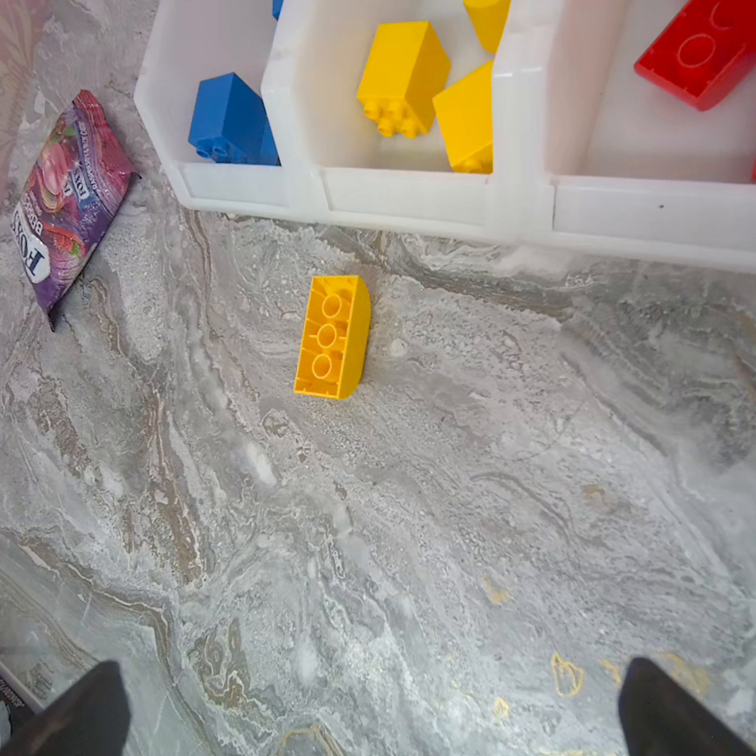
<question>how far to the blue brick seen at [233, 136] from the fingertips</question>
<answer>About 31.2cm from the blue brick seen at [233, 136].</answer>
<question>how far to the yellow brick seen at [406, 68] from the fingertips</question>
<answer>About 27.0cm from the yellow brick seen at [406, 68].</answer>
